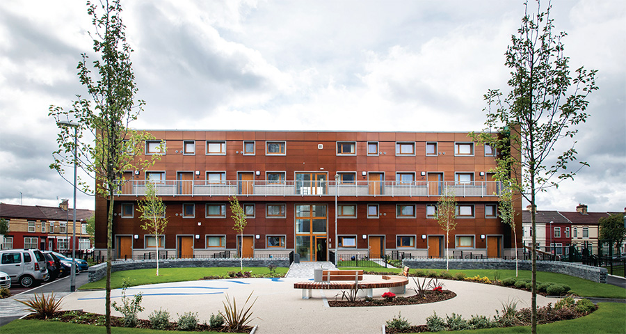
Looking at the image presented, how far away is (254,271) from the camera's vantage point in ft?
81.7

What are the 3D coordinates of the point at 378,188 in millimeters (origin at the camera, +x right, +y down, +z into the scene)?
(5269, 1756, 35281)

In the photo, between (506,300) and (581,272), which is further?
(581,272)

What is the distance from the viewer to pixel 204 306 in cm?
1299

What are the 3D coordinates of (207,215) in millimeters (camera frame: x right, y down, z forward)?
(-8499, 3899, 35500)

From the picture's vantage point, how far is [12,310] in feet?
42.3

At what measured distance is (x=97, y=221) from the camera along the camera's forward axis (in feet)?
117

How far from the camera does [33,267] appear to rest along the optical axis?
66.6 feet

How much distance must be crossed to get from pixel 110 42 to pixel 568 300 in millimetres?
13381

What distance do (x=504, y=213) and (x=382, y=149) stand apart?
1179 cm

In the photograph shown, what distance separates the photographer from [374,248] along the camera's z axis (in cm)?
3538

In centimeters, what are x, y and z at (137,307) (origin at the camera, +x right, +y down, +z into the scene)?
(-440, 353, 1104)

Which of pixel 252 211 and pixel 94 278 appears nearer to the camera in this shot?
pixel 94 278

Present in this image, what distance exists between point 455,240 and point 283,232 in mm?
13755

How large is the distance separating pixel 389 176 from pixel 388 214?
3146mm

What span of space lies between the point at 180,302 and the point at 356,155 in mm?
24074

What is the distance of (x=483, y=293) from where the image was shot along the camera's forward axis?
619 inches

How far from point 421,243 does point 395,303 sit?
23375 mm

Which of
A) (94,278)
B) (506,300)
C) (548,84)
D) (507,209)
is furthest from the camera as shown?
(507,209)

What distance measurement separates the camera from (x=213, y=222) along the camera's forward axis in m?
35.2

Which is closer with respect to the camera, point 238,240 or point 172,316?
point 172,316

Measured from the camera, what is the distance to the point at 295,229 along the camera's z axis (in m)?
35.2

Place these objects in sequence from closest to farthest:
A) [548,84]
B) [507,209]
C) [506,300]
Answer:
[548,84], [506,300], [507,209]
